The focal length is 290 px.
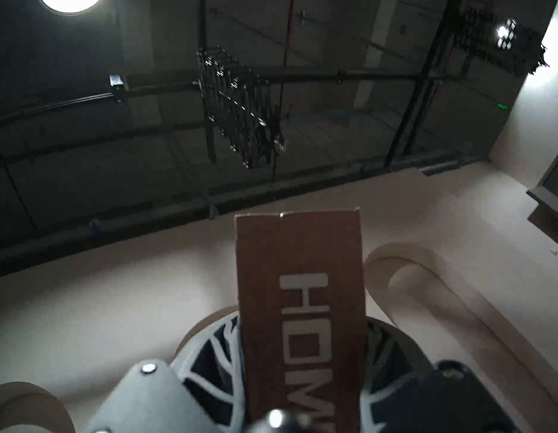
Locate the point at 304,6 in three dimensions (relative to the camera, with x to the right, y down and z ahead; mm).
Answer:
(306, -2819, 3655)

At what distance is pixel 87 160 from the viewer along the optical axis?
3.256 metres

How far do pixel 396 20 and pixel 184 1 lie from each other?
323.0 centimetres

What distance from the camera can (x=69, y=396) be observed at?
1.224 metres

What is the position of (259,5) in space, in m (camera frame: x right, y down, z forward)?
(-0.273, -2.634, 3.431)

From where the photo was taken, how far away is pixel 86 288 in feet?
5.626

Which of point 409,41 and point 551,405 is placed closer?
point 551,405

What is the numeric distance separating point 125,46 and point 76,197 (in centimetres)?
183.7

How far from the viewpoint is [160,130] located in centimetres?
346.6

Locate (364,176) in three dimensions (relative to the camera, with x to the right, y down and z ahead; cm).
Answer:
(86.9, -42.6, 291.7)

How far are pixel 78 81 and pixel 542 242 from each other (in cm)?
535.0

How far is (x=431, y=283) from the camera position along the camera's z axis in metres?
2.160

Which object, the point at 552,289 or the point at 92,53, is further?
the point at 92,53

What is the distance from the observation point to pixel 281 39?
3.785 metres

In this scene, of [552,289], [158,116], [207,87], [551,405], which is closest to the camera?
[207,87]

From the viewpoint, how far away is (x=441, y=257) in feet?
6.963

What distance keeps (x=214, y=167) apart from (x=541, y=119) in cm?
444.8

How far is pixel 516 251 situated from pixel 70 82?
4.719 m

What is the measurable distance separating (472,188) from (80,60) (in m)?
4.739

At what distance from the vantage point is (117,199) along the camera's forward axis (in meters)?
3.661

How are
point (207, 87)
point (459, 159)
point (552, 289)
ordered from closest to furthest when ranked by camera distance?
point (207, 87)
point (552, 289)
point (459, 159)

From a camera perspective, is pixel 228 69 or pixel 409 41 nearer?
pixel 228 69

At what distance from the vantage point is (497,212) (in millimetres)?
2977
